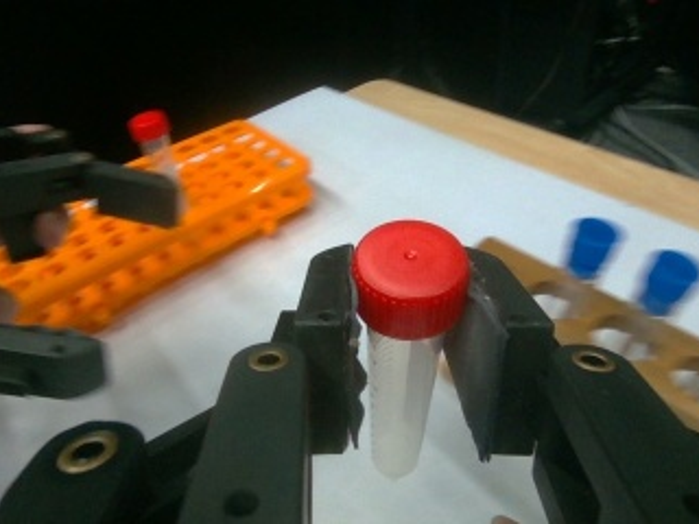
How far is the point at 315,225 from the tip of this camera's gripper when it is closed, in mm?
289

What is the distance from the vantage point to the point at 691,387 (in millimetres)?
166

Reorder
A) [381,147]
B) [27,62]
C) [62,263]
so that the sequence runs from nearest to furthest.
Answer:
[62,263], [381,147], [27,62]

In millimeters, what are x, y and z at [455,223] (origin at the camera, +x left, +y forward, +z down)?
(-84, 376, -30)

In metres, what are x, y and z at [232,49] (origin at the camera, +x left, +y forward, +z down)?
(0.285, 1.156, -0.520)

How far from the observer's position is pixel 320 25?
1355 millimetres

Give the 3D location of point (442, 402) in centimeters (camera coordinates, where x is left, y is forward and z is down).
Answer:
(-5.1, 26.2, 7.8)

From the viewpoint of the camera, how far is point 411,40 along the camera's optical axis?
1529mm

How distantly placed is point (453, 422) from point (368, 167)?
0.271 metres

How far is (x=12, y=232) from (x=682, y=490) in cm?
23.3

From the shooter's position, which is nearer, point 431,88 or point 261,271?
point 261,271

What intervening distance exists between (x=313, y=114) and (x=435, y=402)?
0.396 m

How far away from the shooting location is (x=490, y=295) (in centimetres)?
7.8

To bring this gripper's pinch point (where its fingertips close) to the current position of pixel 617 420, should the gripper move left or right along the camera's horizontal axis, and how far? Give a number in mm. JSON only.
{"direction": "right", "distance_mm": 22}

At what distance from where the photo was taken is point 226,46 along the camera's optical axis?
1140mm

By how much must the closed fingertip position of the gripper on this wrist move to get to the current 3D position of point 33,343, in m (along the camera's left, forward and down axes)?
(0.102, 0.026, 0.017)

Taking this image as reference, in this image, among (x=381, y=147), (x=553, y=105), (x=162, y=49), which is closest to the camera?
(x=381, y=147)

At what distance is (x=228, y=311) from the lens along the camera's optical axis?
335 mm

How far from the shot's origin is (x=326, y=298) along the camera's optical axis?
78mm

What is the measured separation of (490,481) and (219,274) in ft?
0.779

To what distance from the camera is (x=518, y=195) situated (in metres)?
0.393

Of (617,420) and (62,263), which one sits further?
(62,263)

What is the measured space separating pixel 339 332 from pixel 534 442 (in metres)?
0.037

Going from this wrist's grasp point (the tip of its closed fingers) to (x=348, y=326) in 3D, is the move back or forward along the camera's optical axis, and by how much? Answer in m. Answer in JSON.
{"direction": "back", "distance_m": 0.040}

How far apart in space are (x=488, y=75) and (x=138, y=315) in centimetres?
146.2

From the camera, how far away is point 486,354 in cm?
7.6

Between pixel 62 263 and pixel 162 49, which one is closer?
pixel 62 263
